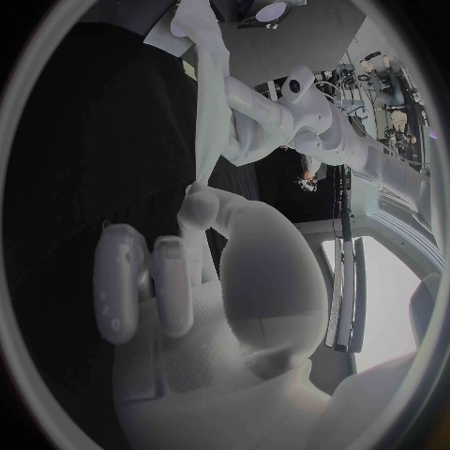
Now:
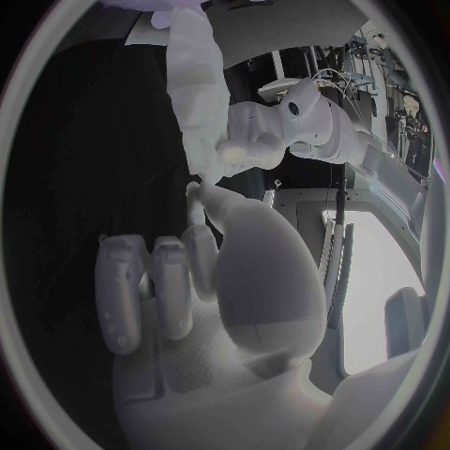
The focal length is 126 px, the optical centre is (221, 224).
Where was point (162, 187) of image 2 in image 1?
[160, 206]
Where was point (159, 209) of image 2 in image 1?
[155, 228]
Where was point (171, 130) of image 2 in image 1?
[173, 151]
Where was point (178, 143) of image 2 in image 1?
[180, 165]
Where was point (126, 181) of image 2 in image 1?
[122, 189]
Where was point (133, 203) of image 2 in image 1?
[127, 215]
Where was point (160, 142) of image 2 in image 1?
[162, 160]
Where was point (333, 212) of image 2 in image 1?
[332, 242]
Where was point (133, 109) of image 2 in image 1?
[139, 120]
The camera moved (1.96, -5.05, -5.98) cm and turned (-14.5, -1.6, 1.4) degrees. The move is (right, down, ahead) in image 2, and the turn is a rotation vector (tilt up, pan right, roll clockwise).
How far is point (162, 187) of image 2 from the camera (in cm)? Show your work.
In image 1: (160, 206)
Lens distortion: too large to triangulate
Depth ≈ 58.2 cm
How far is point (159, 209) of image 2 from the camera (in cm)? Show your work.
In image 1: (155, 228)
Lens distortion: too large to triangulate
Depth ≈ 57.2 cm
